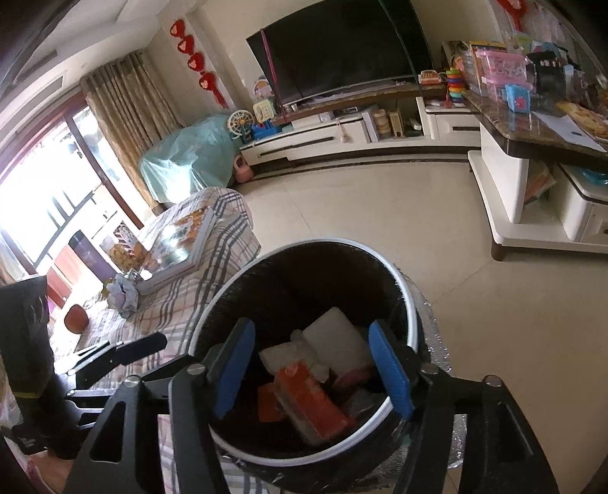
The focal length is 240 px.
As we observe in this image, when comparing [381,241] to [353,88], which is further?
[353,88]

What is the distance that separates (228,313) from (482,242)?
86.9cm

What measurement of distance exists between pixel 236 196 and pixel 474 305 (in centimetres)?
81.7

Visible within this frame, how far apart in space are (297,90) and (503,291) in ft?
5.694

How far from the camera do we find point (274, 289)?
0.252m

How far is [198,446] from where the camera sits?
0.125 feet

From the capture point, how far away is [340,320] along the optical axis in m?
0.244

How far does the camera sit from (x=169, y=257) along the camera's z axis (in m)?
0.369

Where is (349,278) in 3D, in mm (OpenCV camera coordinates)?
(44, 30, 220)

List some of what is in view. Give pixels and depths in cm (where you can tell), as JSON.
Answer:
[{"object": "orange packet", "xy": [309, 401], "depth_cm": 18.8}, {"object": "round trash bin", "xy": [412, 309], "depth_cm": 13.3}, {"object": "cluttered table", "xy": [535, 129]}, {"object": "long white TV cabinet", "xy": [343, 141], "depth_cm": 146.8}, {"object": "pale tiled floor", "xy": [362, 213], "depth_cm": 111.5}, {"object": "dark television", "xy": [339, 49]}]

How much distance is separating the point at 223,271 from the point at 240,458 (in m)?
0.261

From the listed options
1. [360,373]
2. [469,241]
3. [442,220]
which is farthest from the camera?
[442,220]

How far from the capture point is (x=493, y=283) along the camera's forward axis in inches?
22.07

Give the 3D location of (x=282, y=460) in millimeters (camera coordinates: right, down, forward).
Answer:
(-14, 123, 94)

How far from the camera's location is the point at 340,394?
0.667 ft

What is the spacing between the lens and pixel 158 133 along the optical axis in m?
2.149

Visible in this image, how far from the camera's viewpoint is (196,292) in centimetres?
28.4

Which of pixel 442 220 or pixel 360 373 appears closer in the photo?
pixel 360 373
